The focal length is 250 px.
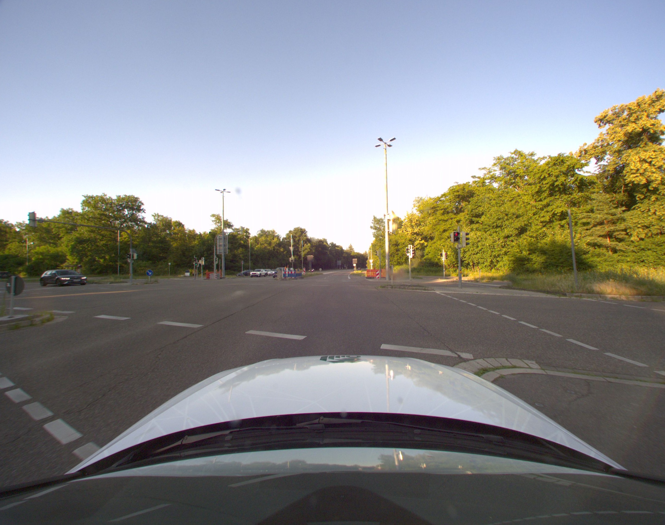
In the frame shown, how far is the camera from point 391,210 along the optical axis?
24678 millimetres

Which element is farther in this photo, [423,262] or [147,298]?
[423,262]

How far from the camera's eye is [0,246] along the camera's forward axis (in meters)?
77.6

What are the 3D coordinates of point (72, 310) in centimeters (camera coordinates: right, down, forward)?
(-986, 181, 926)

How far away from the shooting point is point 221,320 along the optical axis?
7070 mm

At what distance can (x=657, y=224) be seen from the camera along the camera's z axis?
81.4 ft

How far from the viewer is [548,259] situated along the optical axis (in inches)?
1099

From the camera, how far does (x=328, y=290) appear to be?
14067 mm

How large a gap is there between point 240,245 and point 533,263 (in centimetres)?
6987

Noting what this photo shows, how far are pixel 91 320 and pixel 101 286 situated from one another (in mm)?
20904

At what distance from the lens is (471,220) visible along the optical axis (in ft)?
130

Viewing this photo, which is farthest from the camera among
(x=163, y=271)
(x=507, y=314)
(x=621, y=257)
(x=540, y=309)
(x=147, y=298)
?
(x=163, y=271)

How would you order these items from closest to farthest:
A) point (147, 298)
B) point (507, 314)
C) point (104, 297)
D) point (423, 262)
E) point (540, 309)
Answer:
point (507, 314) < point (540, 309) < point (147, 298) < point (104, 297) < point (423, 262)

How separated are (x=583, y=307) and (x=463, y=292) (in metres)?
4.45

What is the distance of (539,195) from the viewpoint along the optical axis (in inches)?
1415

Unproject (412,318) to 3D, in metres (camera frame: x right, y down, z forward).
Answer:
(2.02, 1.54, 6.73)

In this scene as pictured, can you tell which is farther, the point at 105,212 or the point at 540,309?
the point at 105,212

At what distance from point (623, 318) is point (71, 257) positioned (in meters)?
78.7

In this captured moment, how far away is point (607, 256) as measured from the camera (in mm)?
25984

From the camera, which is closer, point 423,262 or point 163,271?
point 423,262

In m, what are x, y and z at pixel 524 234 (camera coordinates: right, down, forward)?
(23.88, -3.33, 31.81)

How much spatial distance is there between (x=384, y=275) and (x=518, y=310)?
22.0 m

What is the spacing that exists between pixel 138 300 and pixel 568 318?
16405 millimetres
